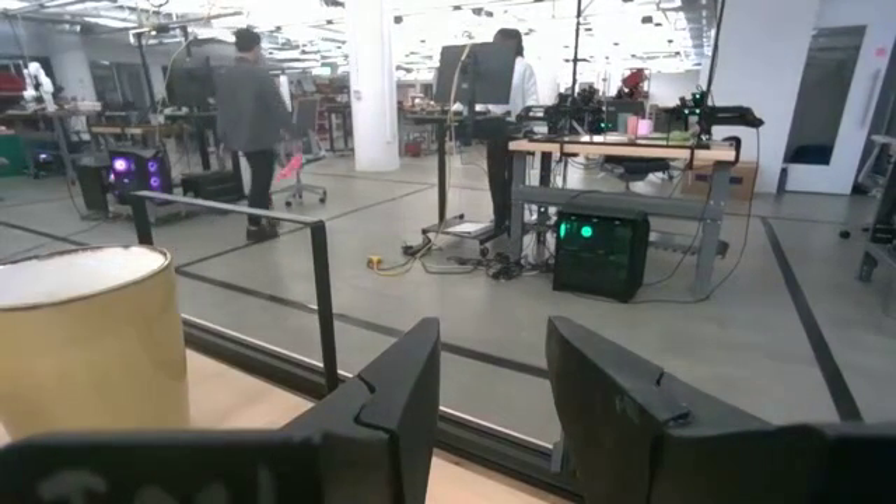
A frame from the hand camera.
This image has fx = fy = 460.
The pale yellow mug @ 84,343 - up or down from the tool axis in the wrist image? down
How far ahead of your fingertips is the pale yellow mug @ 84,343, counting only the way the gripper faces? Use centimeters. ~8.7 centimetres
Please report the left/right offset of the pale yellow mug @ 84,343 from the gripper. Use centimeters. 18.2 centimetres left
